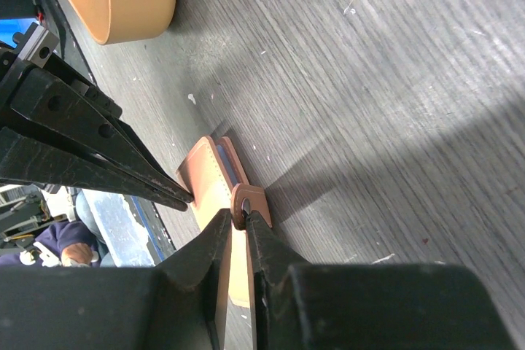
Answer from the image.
Moving straight along its axis, the tool tip reaches the level of the thin bluish strip at [227, 162] after 1.8 inches.
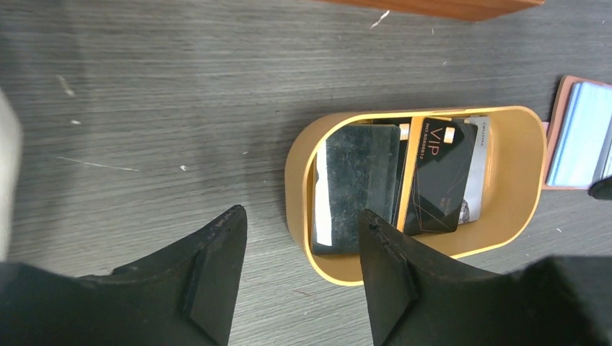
Moving straight along its axis, the tool tip reaches the level of the credit cards at [440, 173] after 2.6 inches.
